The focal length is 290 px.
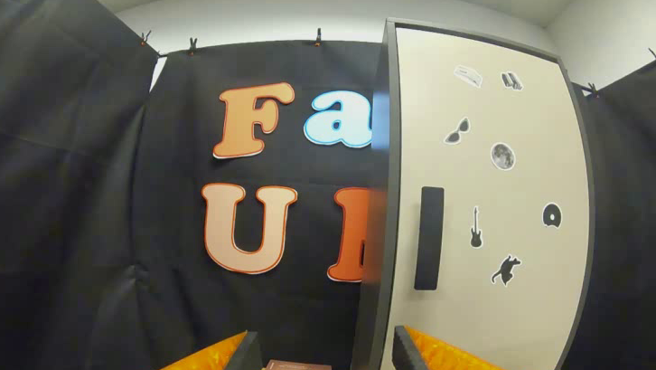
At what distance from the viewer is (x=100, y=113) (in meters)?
0.773

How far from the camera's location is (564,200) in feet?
1.201

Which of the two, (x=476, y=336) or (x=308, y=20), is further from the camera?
(x=308, y=20)

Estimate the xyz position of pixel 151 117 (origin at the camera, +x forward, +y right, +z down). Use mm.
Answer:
(971, -698, -319)

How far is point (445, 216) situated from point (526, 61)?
0.403 m

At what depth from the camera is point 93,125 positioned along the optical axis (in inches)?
29.21

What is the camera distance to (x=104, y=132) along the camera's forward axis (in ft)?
2.598

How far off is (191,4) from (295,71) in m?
0.966

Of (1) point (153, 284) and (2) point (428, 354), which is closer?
(2) point (428, 354)

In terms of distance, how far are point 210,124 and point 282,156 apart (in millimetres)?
312

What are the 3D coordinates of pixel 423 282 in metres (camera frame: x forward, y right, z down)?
(0.328, 0.120, 0.137)

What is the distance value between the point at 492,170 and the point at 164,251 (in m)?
0.982

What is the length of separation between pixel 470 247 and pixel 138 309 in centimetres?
104.5

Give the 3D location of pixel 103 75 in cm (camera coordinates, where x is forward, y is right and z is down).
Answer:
(77.5, -83.8, -49.2)

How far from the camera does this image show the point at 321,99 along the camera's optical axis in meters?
0.954

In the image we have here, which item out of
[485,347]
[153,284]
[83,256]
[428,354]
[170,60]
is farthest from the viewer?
[170,60]

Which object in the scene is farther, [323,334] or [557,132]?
[323,334]

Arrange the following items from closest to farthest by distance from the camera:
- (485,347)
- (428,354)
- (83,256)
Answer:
1. (428,354)
2. (485,347)
3. (83,256)

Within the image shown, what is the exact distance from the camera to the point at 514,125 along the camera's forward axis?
39.4cm

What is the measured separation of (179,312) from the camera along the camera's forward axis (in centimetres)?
82.4

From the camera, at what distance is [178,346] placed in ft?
2.589

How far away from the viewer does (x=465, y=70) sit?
16.61 inches

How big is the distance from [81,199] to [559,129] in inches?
49.11
